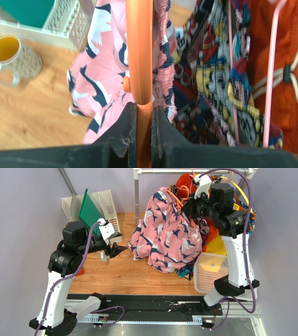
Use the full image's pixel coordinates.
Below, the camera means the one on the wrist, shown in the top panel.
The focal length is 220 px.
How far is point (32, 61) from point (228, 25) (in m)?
0.550

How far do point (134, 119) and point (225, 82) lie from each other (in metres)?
0.239

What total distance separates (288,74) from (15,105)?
68.7cm

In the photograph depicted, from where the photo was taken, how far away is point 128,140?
8.3cm

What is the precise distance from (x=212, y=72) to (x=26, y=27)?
56.8 centimetres

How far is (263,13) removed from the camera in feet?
1.029

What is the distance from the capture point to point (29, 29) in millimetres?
627

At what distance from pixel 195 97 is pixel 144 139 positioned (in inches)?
18.02

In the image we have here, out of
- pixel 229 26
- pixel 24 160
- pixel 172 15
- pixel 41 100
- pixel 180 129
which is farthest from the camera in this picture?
pixel 172 15

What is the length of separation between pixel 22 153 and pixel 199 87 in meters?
0.280

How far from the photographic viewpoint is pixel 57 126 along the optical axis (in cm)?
61.4

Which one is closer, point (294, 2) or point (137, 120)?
point (137, 120)

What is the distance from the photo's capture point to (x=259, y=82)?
30.4cm

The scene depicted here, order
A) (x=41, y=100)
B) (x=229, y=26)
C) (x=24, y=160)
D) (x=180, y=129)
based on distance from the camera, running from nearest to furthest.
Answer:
1. (x=24, y=160)
2. (x=229, y=26)
3. (x=180, y=129)
4. (x=41, y=100)

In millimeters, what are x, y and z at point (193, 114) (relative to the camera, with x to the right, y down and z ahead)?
(110, 76, 544)

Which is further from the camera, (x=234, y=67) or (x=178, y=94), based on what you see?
(x=178, y=94)

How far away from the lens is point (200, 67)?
1.048ft

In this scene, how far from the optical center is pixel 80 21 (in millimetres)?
658

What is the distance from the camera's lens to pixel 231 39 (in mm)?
305

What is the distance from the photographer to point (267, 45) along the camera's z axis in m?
0.303

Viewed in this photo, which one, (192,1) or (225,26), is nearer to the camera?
(225,26)

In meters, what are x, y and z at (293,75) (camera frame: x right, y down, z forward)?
(0.159, -0.009, 0.237)

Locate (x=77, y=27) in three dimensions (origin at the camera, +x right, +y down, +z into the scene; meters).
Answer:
(-0.215, -0.169, 0.651)
